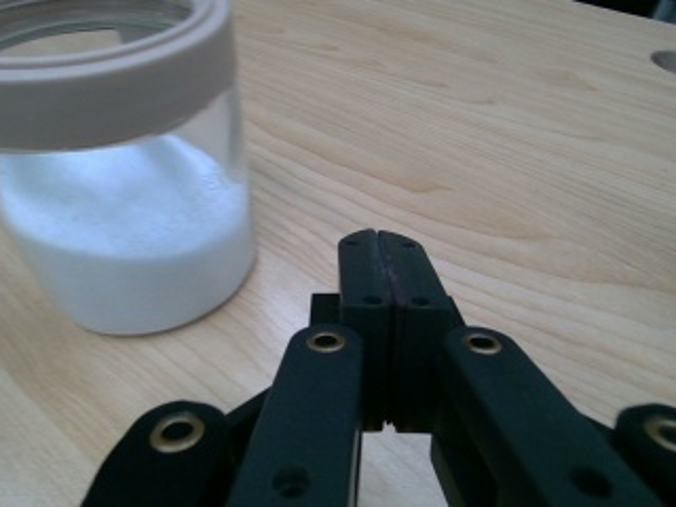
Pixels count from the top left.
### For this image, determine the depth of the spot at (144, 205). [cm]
roughly 12.2 centimetres

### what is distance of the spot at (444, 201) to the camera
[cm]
roughly 21.2 centimetres

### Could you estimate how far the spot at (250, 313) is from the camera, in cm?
roughly 16.4 centimetres

